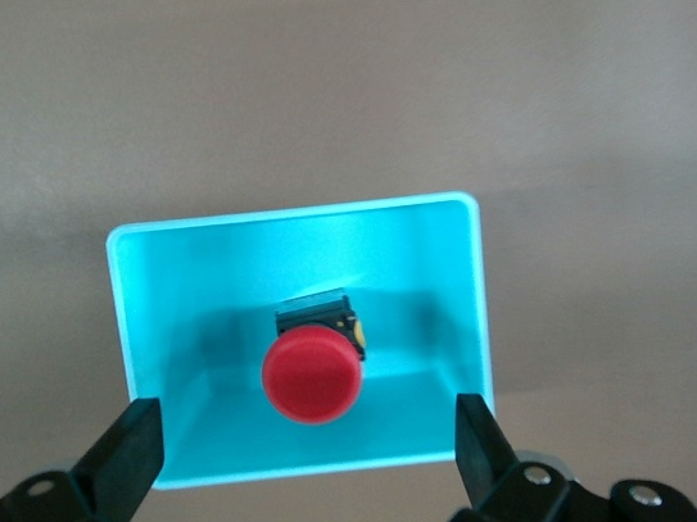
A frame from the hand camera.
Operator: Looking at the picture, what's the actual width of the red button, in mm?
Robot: 37 mm
